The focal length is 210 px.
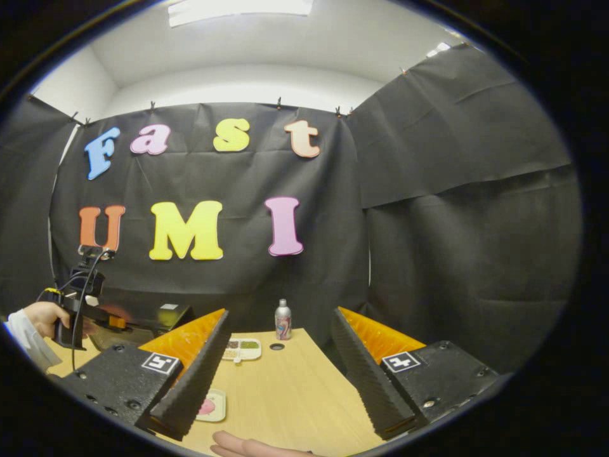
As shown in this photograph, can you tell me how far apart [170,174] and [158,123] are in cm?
44.9

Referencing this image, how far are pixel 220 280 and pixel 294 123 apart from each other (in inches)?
45.03

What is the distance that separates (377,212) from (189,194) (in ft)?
3.235

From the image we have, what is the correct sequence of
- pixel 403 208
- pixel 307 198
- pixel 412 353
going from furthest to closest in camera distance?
pixel 307 198, pixel 403 208, pixel 412 353

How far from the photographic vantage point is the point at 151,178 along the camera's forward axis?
2.641ft

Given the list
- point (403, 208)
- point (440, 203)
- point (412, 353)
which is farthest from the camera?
point (403, 208)

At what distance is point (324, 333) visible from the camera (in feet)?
3.204

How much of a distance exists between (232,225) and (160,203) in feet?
1.295

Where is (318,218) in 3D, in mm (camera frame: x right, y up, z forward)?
(74, 60, 1095)

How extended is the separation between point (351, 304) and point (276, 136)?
1.189 meters

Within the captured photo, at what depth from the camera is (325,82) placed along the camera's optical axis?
4.790 feet

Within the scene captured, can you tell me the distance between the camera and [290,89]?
4.261 ft

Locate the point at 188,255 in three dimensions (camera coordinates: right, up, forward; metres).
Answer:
(-0.526, -0.140, 0.821)

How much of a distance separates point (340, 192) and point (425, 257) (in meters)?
0.631

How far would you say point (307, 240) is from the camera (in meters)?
1.043

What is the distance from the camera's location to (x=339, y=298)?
3.405 feet

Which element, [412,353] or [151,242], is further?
[151,242]

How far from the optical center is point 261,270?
92.7 centimetres

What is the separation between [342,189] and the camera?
1.164 meters

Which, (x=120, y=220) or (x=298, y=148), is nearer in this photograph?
(x=120, y=220)

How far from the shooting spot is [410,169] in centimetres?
83.0

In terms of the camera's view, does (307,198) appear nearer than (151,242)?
No

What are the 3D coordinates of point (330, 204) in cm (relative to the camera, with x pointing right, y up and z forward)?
(14.5, 15.4, 112.8)
